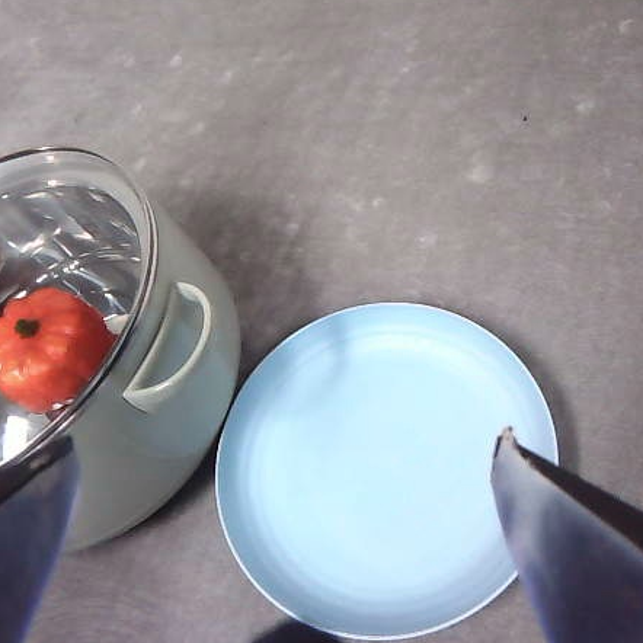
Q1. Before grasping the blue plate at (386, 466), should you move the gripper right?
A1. Yep.

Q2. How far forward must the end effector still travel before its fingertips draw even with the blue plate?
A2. Counting only the direction the gripper points, the blue plate is ahead of the jaw tips by 22.3 cm.

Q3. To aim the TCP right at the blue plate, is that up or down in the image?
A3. As shown by the wrist cam, the gripper reaches the blue plate in aim by moving down.

